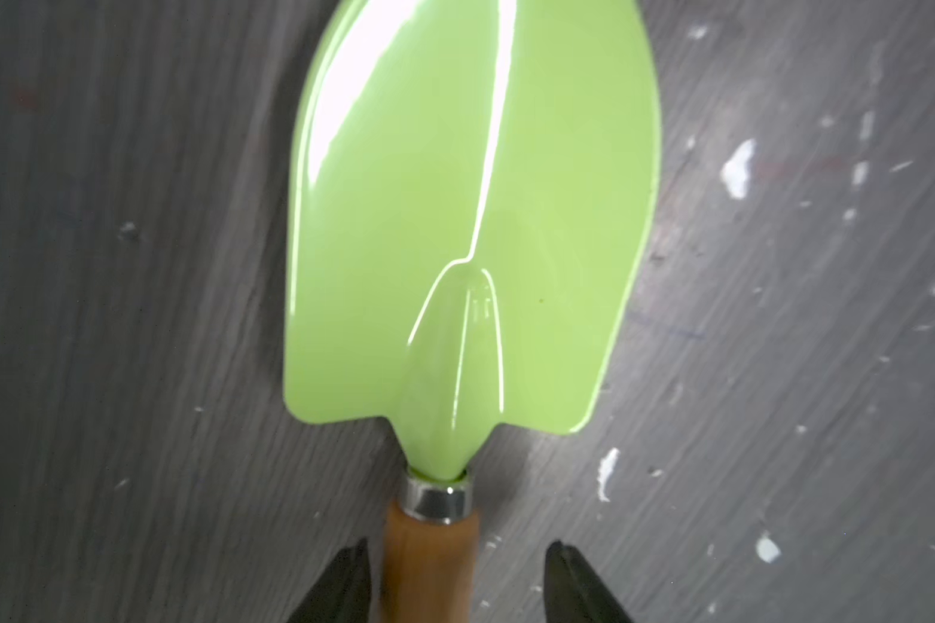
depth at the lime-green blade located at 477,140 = 7.4 centimeters
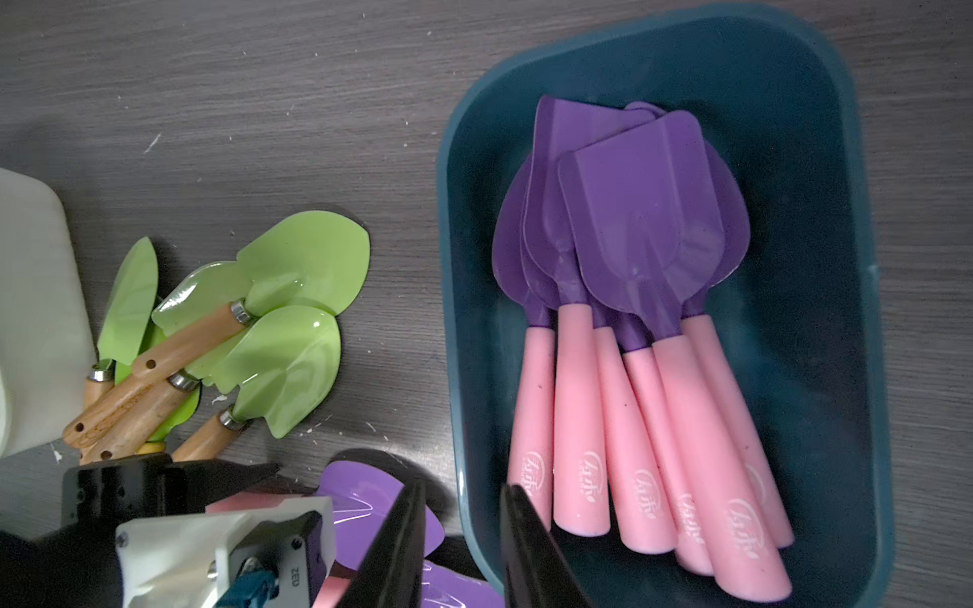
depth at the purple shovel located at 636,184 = 17.5 centimeters
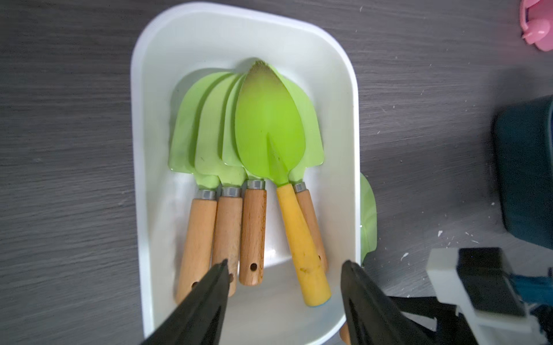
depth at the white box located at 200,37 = 13.5 centimeters
